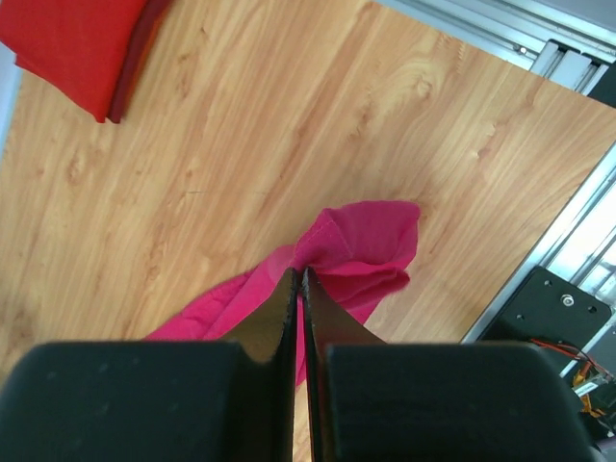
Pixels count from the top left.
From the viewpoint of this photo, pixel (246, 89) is 42.9cm away.
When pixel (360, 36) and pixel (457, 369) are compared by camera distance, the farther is pixel (360, 36).
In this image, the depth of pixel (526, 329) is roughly 34.9cm.
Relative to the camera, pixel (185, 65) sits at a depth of 45.4cm.
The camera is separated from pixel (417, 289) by 38.8cm.
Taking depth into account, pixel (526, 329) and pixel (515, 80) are 23.1cm apart.
